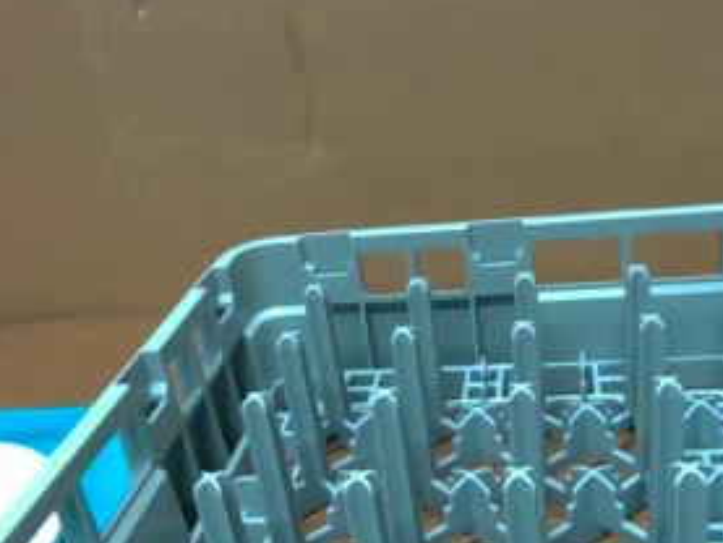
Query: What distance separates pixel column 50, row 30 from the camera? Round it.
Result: approx. 60 centimeters
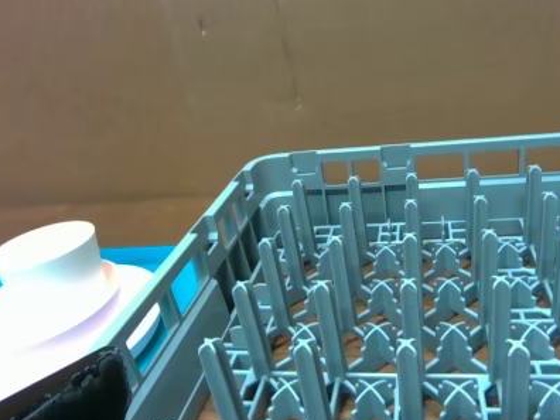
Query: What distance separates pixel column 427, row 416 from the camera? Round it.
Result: approx. 27 centimeters
